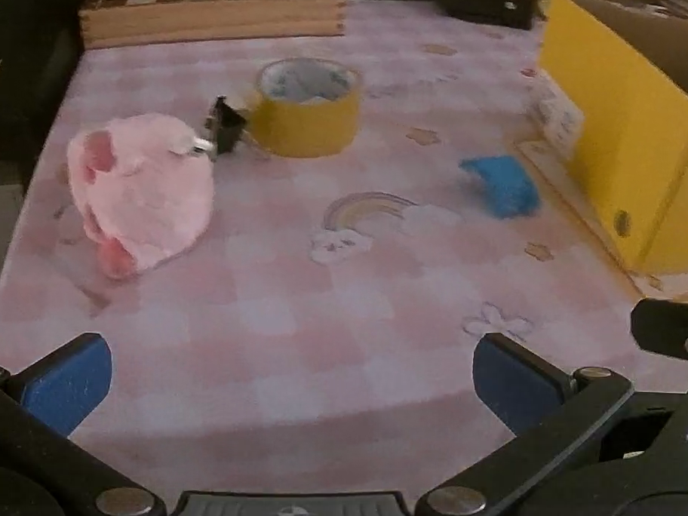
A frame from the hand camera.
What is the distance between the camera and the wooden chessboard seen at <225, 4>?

57.2 centimetres from the camera.

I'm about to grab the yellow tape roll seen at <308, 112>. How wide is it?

Best guess: 7.7 centimetres.

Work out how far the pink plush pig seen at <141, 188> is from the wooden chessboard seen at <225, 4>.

My estimate is 35.3 centimetres.

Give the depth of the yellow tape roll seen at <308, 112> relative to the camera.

It's about 39.1 centimetres away.

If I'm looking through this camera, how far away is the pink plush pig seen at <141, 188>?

The depth is 28.5 centimetres.

